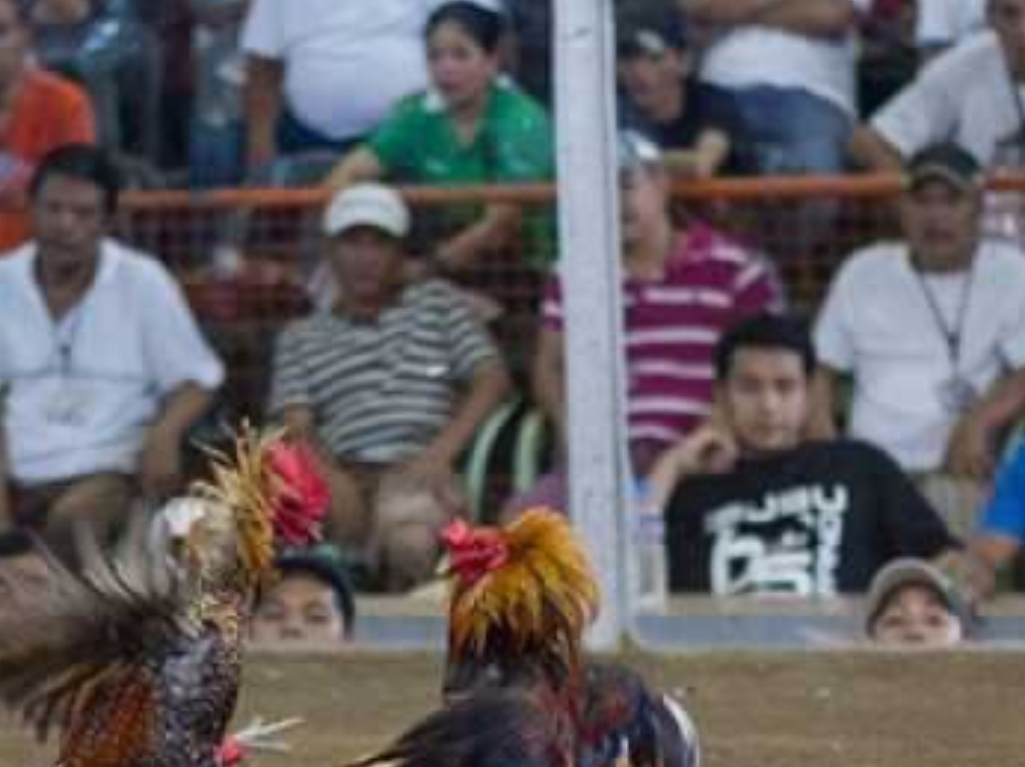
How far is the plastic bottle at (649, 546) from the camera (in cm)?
1078.1
